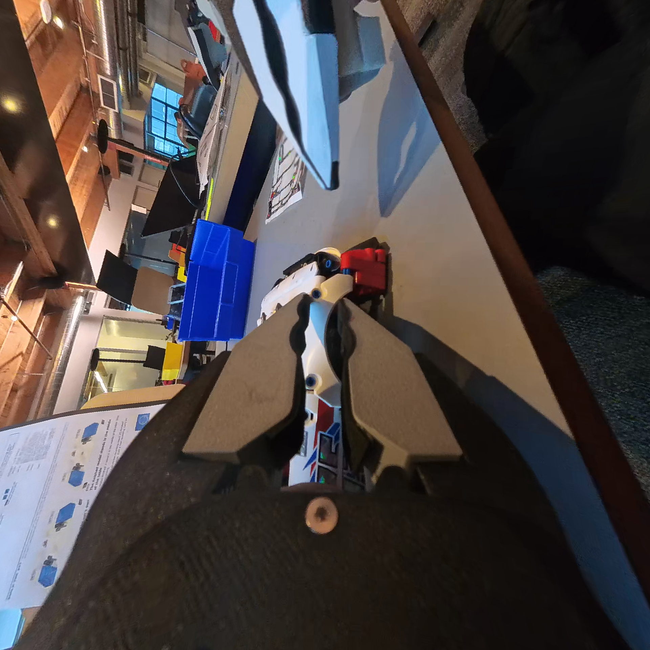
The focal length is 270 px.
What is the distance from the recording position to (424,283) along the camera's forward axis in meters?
0.145

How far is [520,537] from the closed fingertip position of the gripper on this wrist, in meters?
0.121

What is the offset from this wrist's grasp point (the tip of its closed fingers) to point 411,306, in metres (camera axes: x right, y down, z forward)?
(0.048, 0.005, -0.001)

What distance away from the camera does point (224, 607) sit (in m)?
0.040

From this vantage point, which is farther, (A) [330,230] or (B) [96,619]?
(A) [330,230]

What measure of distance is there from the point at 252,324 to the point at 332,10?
0.387 meters

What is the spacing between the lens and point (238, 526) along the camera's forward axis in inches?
1.90

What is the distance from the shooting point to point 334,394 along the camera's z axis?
0.476 feet

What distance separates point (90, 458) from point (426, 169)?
686 mm

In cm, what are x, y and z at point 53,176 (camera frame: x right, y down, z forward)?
(-389.8, -213.8, 391.8)

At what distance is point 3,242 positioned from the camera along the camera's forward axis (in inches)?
171.91

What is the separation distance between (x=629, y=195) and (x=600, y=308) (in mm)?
616

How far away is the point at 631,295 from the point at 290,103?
76.6cm

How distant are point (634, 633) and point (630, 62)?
0.263 metres

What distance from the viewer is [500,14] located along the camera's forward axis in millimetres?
402

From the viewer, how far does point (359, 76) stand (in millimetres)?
148

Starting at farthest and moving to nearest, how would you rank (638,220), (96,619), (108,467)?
(108,467) → (638,220) → (96,619)

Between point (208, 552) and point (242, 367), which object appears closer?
point (208, 552)

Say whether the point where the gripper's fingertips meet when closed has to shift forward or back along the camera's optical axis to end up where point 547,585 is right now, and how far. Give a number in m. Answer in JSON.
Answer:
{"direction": "back", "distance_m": 0.109}

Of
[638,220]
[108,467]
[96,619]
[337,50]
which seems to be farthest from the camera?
[108,467]

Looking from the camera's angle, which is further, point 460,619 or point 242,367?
point 242,367

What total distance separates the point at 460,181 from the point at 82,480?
0.699 m

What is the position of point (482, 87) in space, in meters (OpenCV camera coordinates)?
(0.269, -0.406, 0.466)

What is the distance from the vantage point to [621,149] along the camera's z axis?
0.515 feet

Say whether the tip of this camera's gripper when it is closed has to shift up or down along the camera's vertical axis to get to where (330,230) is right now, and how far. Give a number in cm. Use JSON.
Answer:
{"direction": "up", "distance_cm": 7.1}

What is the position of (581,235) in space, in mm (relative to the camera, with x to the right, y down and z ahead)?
(176, -61, 187)

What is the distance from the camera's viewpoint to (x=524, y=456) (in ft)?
0.312
